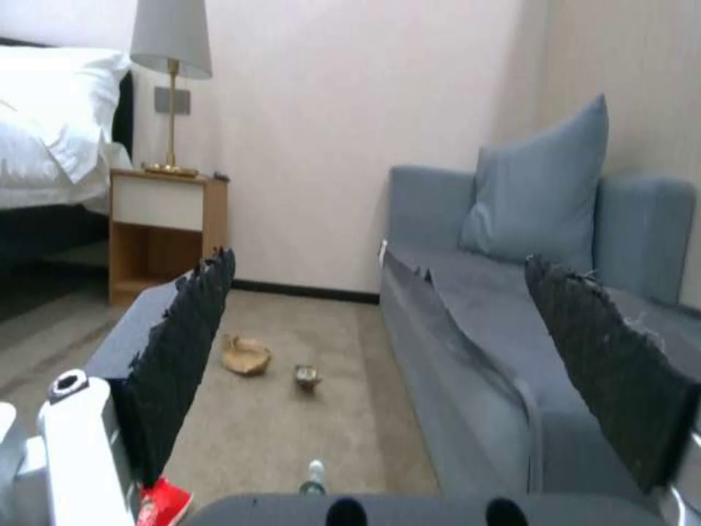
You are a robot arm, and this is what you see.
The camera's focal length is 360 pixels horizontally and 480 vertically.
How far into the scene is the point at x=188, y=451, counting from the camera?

0.81 m.

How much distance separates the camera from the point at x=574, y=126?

1.27 m.

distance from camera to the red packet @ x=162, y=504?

0.62 m.

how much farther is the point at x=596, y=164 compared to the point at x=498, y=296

0.35 m.

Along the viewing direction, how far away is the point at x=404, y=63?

1.85 m.

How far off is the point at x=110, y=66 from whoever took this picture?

1.67 m.

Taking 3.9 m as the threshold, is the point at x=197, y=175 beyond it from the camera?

No.

